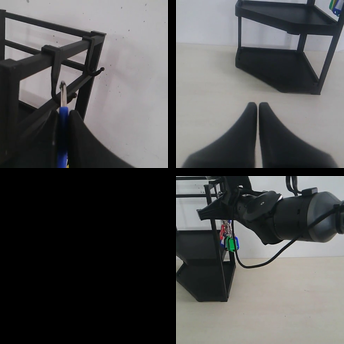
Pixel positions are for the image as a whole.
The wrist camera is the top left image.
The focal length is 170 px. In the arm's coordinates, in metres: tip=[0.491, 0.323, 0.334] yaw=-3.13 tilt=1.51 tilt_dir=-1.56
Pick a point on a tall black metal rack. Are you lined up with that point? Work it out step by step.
Tall black metal rack: at (7, 105)
Where the gripper would land if lowered straight down: (63, 122)
Offset right in the picture ≈ -0.037 m
Offset up in the picture ≈ -0.006 m, after correcting for the viewing angle (in raw pixels, the point is above the landing spot)
Picture right, in the arm's axes = (cos(yaw), sin(yaw)) = (cos(-3.13), sin(-3.13)) = (-1.000, -0.012)
Picture up, in the arm's axes = (-sin(yaw), cos(yaw)) = (0.012, -1.000)
Move = offset right * picture right + offset up * picture up = -0.037 * (-1.000, -0.012) + (-0.006) * (0.012, -1.000) = (0.037, 0.006) m
New position = tip + move = (0.491, 0.323) + (0.037, 0.006) = (0.528, 0.329) m
Distance to move = sqrt(0.037^2 + 0.006^2) = 0.037 m
Lined up (within 0.02 m)? 0.037 >= 0.02, so no
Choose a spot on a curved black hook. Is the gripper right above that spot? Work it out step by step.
Curved black hook: at (55, 80)
Where the gripper would land if lowered straight down: (63, 122)
Offset right in the picture ≈ -0.009 m
Offset up in the picture ≈ 0.040 m
Picture right, in the arm's axes = (cos(yaw), sin(yaw)) = (cos(-3.13), sin(-3.13)) = (-1.000, -0.012)
Picture up, in the arm's axes = (-sin(yaw), cos(yaw)) = (0.012, -1.000)
Move = offset right * picture right + offset up * picture up = -0.009 * (-1.000, -0.012) + 0.040 * (0.012, -1.000) = (0.009, -0.040) m
New position = tip + move = (0.491, 0.323) + (0.009, -0.040) = (0.500, 0.283) m
Distance to move = sqrt(0.009^2 + (-0.040)^2) = 0.041 m
Lined up (within 0.02 m)? 0.041 >= 0.02, so no
